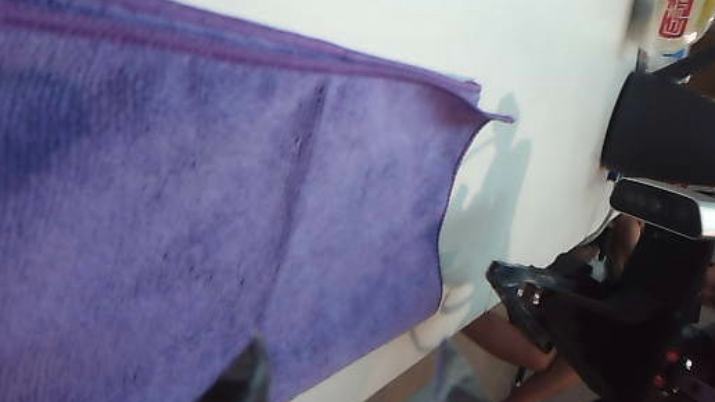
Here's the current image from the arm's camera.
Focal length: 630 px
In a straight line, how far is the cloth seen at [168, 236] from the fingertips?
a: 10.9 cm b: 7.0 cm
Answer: a
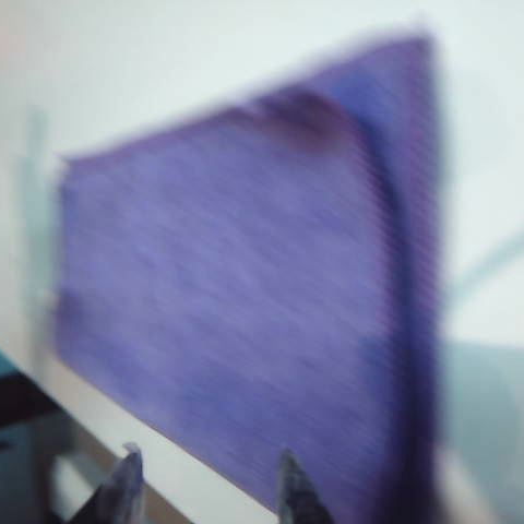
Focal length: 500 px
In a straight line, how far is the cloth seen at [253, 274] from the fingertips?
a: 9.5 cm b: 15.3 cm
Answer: a
